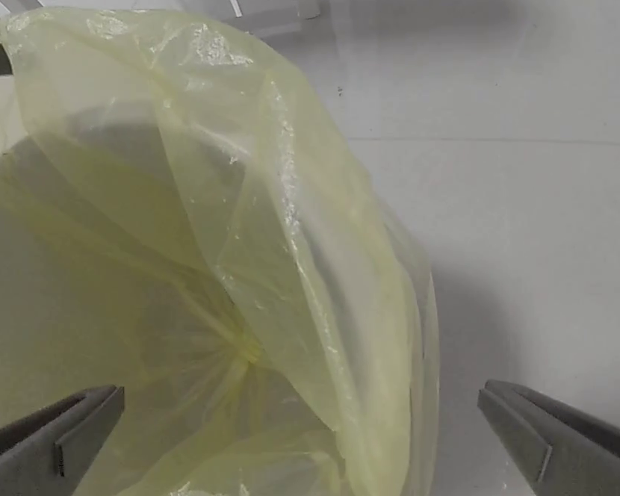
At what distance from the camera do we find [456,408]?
31.6 centimetres

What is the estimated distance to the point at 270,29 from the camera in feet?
1.37

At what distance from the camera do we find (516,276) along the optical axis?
32.7cm

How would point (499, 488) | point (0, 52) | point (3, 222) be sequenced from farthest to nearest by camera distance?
point (499, 488)
point (3, 222)
point (0, 52)

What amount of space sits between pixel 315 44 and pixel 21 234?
364mm

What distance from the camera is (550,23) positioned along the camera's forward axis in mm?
365

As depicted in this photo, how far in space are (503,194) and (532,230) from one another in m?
0.04

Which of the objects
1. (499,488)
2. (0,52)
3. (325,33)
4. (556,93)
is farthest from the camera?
(325,33)

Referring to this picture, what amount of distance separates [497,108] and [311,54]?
21.0cm

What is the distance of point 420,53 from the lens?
38.2cm

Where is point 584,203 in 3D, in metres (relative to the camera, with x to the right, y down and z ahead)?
(0.265, -0.036, 0.328)

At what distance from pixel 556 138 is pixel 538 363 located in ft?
0.71

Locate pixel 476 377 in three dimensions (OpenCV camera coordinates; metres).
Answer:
(0.143, 0.114, 0.319)

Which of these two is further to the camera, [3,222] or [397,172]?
[397,172]

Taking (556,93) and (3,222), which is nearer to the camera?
(3,222)

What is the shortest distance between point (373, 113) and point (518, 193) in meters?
0.16

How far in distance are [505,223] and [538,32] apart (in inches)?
9.39

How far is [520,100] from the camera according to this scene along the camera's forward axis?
1.166 ft

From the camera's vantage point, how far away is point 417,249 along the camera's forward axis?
1.128ft

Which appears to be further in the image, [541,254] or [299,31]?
[299,31]

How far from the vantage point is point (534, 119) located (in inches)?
13.75

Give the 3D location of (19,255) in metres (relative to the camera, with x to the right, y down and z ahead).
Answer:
(-0.138, 0.007, 0.157)

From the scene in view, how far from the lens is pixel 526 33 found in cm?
36.8
